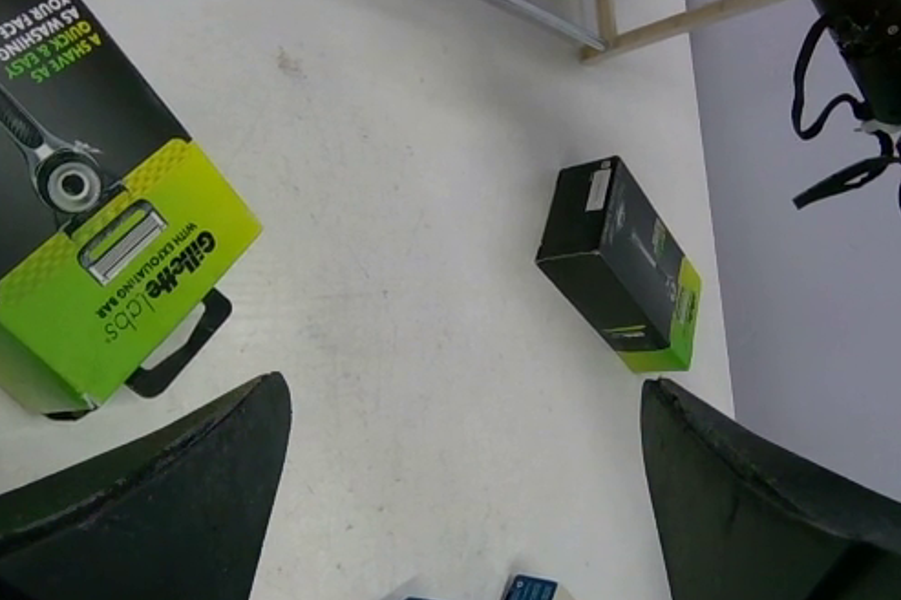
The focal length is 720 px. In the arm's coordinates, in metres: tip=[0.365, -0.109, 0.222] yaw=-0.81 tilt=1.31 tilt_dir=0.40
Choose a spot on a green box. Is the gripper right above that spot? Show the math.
Green box: pixel (84, 253)
Where the gripper would land: (53, 427)
Offset right in the picture ≈ -0.019 m (as if seen from straight overhead; perspective puts the point's pixel right of the landing spot)
Offset up in the picture ≈ 0.054 m
Picture right, in the arm's axes = (cos(yaw), sin(yaw)) = (cos(-0.81), sin(-0.81)) = (0.689, -0.724)
Picture up, in the arm's axes = (-sin(yaw), cos(yaw)) = (0.724, 0.689)
Move = offset right × picture right + offset up × picture up = -0.019 × (0.689, -0.724) + 0.054 × (0.724, 0.689) = (0.026, 0.051) m
Target = tip + move = (0.365, -0.109) + (0.026, 0.051) = (0.391, -0.058) m
Length of the move = √(0.026² + 0.051²) = 0.057 m
Lined up (within 0.02 m)? 0.057 ≥ 0.02, so no
